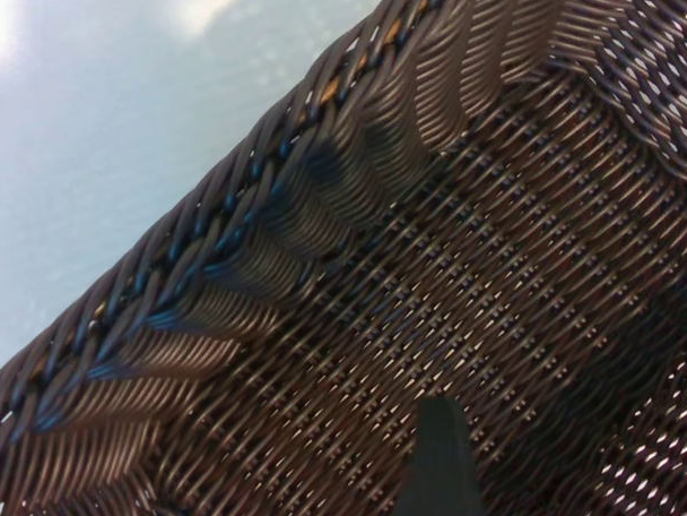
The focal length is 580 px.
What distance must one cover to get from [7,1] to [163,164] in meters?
0.102

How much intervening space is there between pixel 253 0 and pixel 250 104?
0.051 metres

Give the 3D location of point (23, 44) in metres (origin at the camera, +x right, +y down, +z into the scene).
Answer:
(-0.147, -0.098, 0.271)

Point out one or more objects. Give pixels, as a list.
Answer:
- basket [325, 266]

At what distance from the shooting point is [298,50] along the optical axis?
0.281 m

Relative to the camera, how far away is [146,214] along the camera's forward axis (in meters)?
0.274

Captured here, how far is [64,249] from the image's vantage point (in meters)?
0.272

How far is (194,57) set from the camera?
0.907 feet

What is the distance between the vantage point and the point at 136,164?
274 millimetres

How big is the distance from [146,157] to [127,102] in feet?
0.090

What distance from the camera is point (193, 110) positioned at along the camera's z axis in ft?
0.906

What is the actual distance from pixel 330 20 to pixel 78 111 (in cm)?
12.6

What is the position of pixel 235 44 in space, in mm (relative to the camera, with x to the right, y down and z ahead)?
(-52, -102, 278)

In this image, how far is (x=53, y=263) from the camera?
0.272m

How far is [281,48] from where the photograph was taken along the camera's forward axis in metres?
0.280
